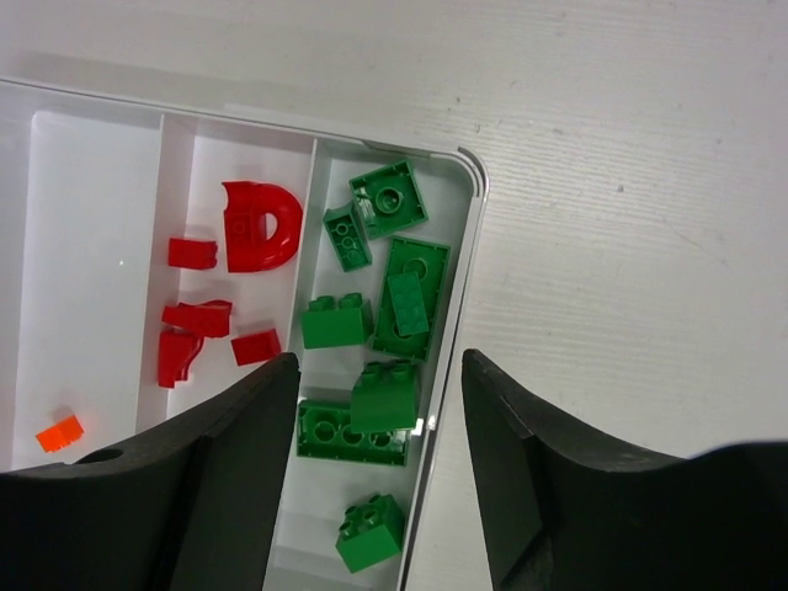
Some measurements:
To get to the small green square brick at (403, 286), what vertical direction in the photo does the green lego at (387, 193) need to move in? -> down
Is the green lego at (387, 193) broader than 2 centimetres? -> yep
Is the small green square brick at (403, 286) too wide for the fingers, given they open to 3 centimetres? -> nope
